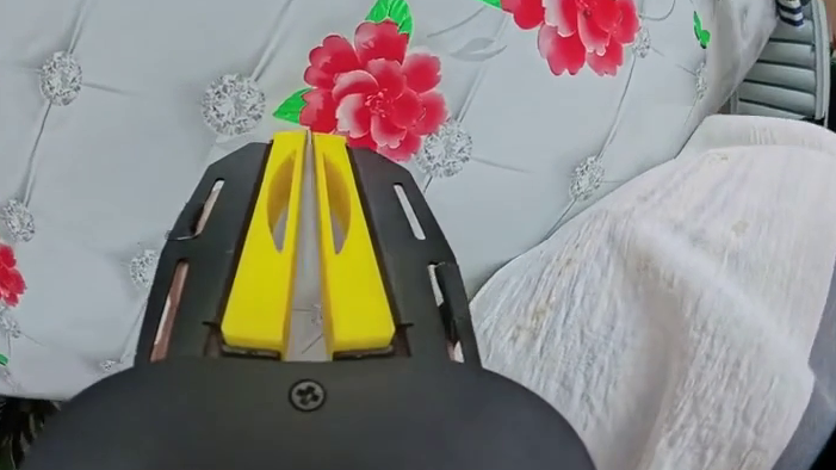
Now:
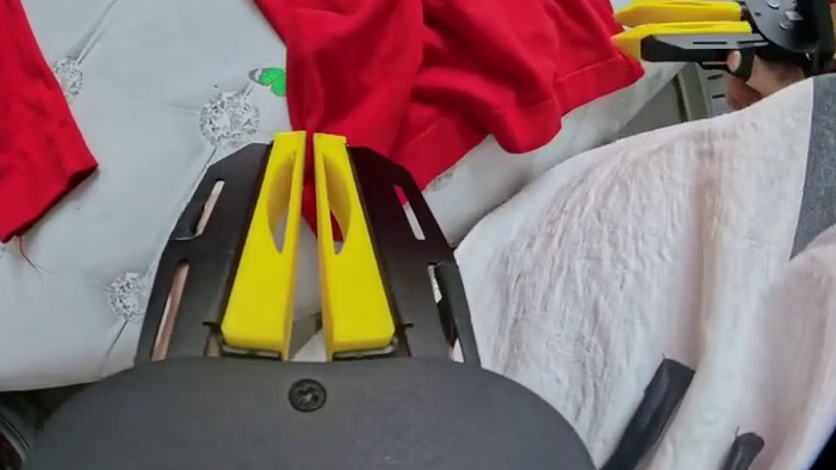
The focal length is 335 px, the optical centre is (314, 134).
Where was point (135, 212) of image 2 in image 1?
[103, 325]
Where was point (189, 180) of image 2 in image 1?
[135, 311]
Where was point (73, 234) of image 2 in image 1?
[65, 330]
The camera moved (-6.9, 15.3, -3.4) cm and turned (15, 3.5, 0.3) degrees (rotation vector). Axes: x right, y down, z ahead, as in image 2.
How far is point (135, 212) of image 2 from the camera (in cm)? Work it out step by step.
Match in image 1: (103, 325)
Lens distortion: too large to triangulate
Depth ≈ 18.7 cm
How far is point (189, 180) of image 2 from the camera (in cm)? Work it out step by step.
Match in image 1: (135, 311)
Lens distortion: too large to triangulate
Depth ≈ 19.3 cm
